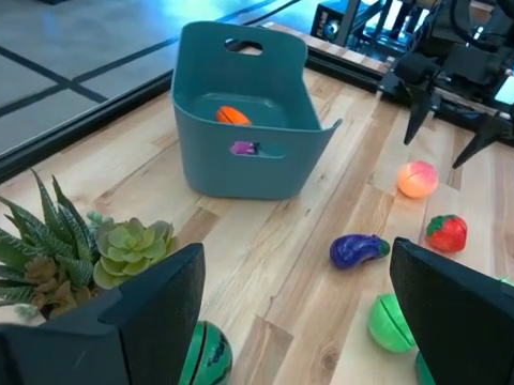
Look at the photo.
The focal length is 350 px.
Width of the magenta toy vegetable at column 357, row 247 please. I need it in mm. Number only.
30
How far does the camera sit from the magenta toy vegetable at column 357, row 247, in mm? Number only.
373
